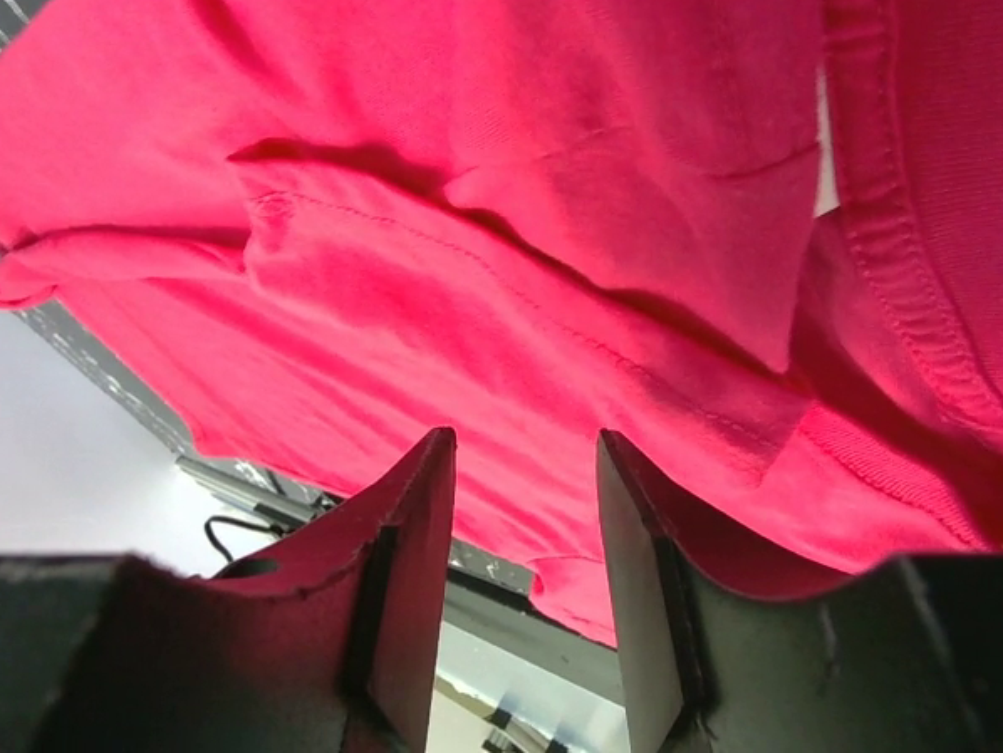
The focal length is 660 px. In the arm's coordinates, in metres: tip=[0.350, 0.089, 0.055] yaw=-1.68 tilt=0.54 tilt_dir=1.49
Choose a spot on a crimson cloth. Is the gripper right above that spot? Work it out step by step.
Crimson cloth: pixel (369, 198)
Where the gripper would land: (581, 361)
Offset right in the picture ≈ -0.063 m
Offset up in the picture ≈ 0.024 m
Picture right, in the arm's axes = (cos(yaw), sin(yaw)) = (cos(-1.68), sin(-1.68)) = (-0.109, -0.994)
Picture up, in the arm's axes = (-sin(yaw), cos(yaw)) = (0.994, -0.109)
Move = offset right · picture right + offset up · picture up = -0.063 · (-0.109, -0.994) + 0.024 · (0.994, -0.109) = (0.031, 0.060) m
Goal = tip + move = (0.350, 0.089) + (0.031, 0.060) = (0.381, 0.149) m
Distance to move = √(0.031² + 0.060²) = 0.068 m
Lined up (within 0.02 m)? 0.068 ≥ 0.02, so no
